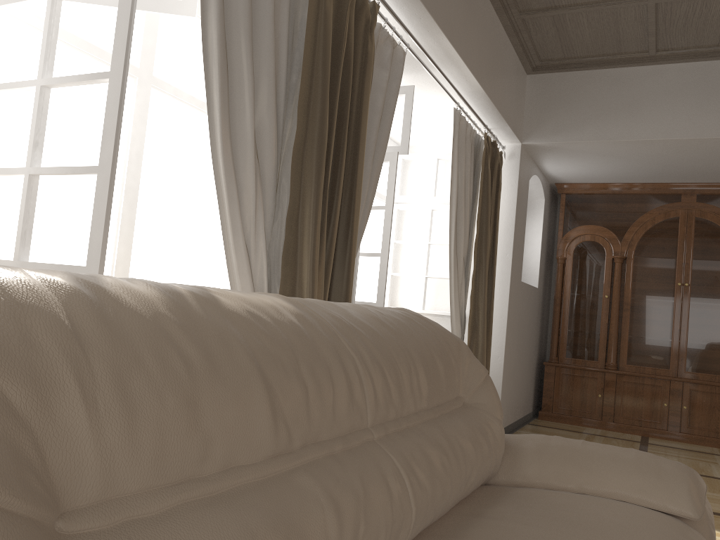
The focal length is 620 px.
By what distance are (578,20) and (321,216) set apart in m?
2.79

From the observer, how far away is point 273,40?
208 centimetres

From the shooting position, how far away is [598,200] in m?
5.99

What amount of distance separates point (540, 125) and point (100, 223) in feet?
12.9

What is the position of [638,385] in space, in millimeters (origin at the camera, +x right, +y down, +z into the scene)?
(2518, 1047, 5646)

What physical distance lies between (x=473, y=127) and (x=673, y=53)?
146 cm

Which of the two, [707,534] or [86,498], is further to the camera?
[707,534]

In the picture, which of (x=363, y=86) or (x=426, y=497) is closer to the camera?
(x=426, y=497)

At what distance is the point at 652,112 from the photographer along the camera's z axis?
4512 millimetres

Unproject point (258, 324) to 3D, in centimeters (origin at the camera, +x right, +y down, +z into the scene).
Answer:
(-16, 8, 97)

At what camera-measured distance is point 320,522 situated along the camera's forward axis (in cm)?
82

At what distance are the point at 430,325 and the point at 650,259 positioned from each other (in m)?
4.69

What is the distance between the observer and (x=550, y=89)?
485cm

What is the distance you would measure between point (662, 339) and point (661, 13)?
2.95 m

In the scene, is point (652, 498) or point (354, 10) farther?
point (354, 10)

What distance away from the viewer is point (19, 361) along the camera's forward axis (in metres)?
0.56

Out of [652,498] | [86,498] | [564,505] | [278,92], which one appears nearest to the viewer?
[86,498]

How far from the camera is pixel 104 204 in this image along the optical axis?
1709mm

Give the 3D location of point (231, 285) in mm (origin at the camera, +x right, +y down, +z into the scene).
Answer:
(-424, 50, 2060)

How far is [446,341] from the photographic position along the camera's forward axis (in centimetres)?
174

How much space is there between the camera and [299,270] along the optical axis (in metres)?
2.20

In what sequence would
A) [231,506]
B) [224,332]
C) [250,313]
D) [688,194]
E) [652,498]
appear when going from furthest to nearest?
[688,194], [652,498], [250,313], [224,332], [231,506]

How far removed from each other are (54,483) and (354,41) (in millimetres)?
2308
